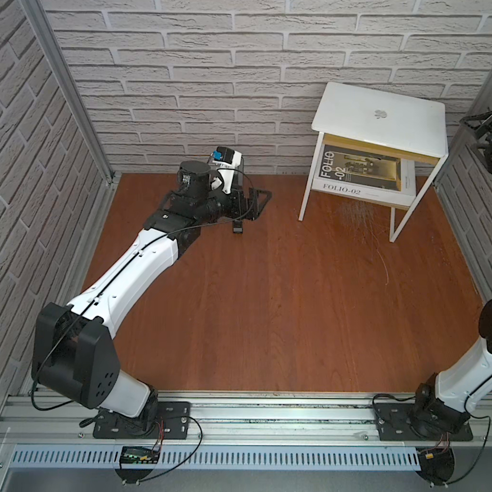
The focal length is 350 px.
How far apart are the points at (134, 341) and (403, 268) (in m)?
0.759
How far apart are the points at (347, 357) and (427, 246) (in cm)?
44.5
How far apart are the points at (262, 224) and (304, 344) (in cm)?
38.3
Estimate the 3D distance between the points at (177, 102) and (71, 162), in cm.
36.4
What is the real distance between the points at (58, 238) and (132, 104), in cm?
44.7
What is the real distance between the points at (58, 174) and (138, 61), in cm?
38.2
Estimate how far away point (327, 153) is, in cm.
101.2
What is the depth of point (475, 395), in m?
0.593
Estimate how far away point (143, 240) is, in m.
0.553
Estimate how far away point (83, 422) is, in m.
0.717
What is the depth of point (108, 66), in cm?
95.4
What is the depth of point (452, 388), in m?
0.619
